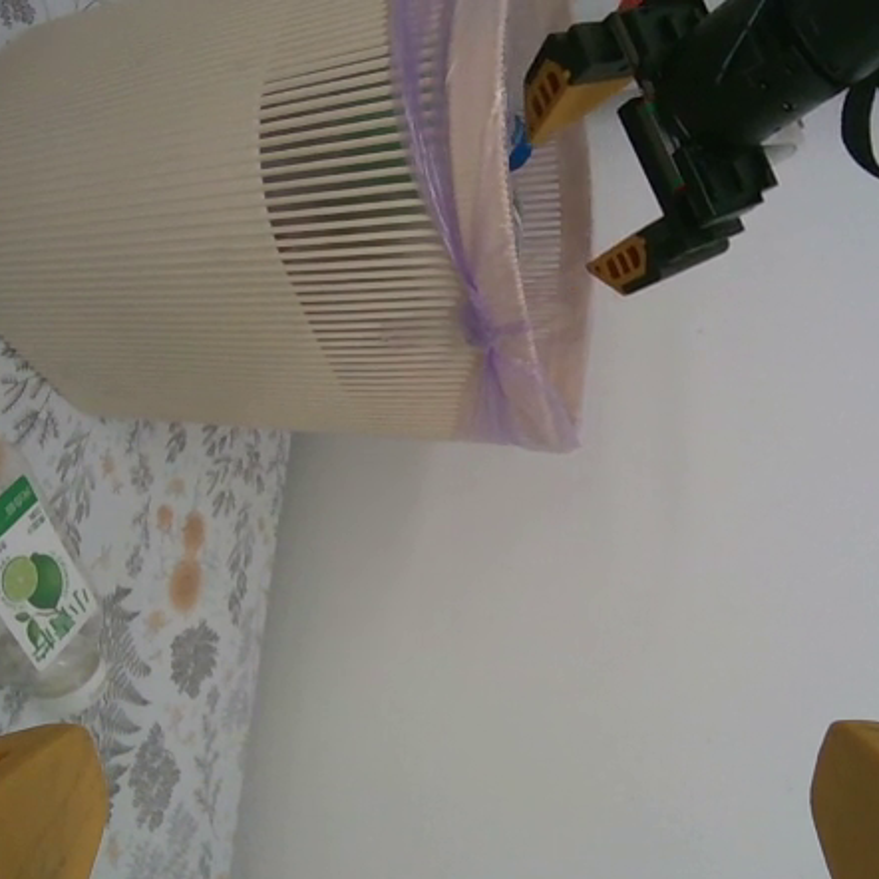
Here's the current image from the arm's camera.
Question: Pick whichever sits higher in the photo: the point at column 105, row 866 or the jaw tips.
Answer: the jaw tips

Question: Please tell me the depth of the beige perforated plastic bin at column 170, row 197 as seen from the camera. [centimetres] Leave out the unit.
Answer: 33.5

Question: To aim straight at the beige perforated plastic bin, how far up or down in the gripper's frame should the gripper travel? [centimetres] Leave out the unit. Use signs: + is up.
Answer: 3.1

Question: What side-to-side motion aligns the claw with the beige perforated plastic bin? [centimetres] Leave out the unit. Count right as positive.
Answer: -12.2

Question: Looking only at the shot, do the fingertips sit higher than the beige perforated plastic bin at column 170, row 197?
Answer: no

